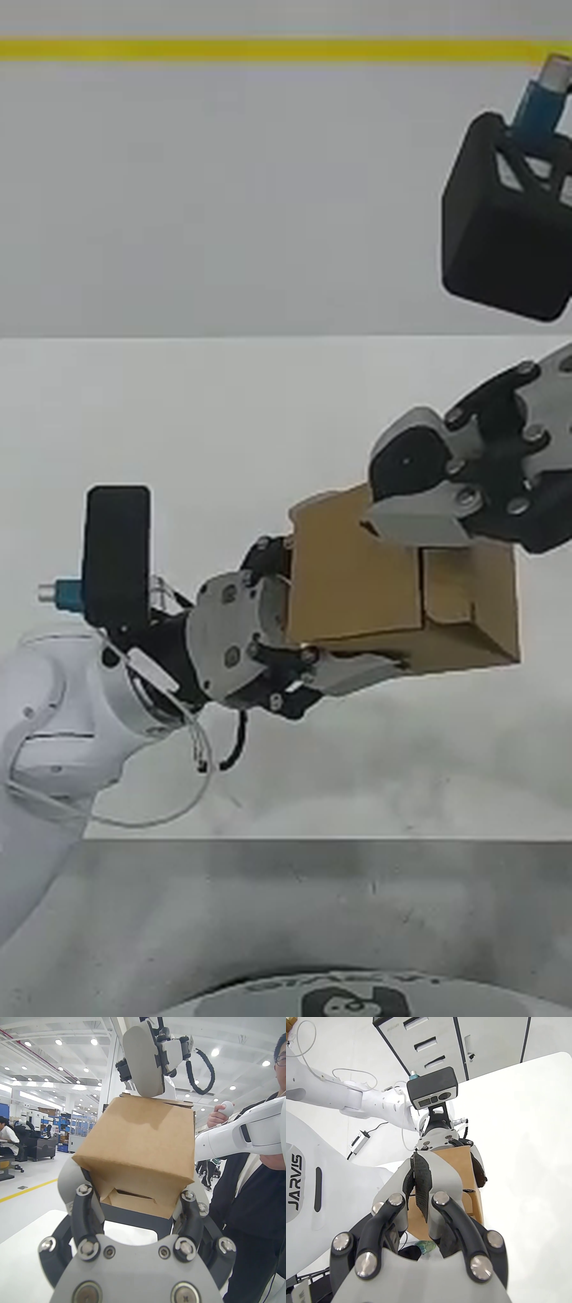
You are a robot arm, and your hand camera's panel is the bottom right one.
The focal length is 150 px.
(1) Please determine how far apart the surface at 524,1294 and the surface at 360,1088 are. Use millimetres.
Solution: About 825 mm
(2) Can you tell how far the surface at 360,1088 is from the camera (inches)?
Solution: About 16.9 in
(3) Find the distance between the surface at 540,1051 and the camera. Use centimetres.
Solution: About 128.9 cm
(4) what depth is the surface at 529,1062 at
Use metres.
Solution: About 0.622 m
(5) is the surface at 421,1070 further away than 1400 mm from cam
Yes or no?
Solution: No
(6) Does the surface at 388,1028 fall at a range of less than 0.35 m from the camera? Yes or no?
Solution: No
